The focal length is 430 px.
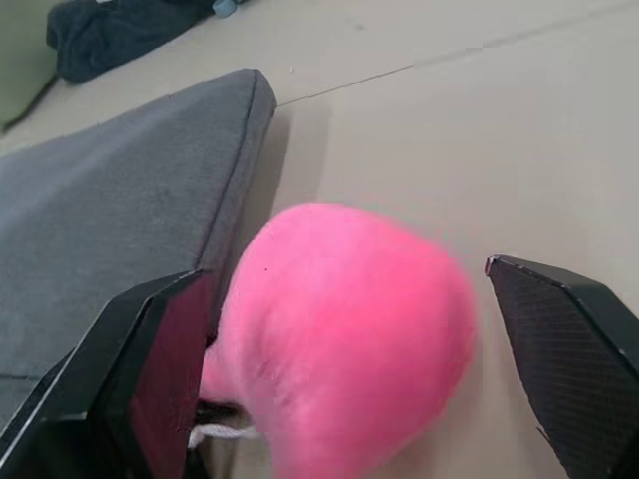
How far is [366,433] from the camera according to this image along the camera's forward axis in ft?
0.290

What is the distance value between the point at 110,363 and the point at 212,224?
0.357 ft

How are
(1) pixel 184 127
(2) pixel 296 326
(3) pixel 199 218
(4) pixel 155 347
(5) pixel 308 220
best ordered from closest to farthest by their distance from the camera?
(4) pixel 155 347 → (2) pixel 296 326 → (5) pixel 308 220 → (3) pixel 199 218 → (1) pixel 184 127

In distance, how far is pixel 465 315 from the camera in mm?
112

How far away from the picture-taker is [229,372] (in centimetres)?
10.3

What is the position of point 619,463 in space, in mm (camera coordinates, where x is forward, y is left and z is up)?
(63, -43, -32)

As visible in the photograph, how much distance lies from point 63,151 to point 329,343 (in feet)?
0.782

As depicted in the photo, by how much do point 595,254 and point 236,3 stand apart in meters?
0.471

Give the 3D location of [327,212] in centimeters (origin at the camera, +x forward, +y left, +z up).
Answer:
(12.2, -0.2, 0.8)

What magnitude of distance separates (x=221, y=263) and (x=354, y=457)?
9.2 cm

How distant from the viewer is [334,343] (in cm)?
9.2

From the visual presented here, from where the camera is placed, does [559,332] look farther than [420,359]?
No

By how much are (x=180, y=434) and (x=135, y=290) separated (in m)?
0.027

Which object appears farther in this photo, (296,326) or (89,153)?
(89,153)

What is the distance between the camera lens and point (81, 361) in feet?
0.196

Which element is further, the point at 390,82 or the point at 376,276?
the point at 390,82

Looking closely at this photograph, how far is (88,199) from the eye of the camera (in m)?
0.192

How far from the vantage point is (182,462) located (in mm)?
74

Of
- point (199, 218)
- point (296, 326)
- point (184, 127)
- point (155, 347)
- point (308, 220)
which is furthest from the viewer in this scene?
point (184, 127)

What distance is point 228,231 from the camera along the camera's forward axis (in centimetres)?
16.9

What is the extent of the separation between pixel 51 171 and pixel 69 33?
16.69 inches

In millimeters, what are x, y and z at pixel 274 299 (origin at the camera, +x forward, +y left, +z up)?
(100, 10, -14)

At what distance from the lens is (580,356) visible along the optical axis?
0.231 ft
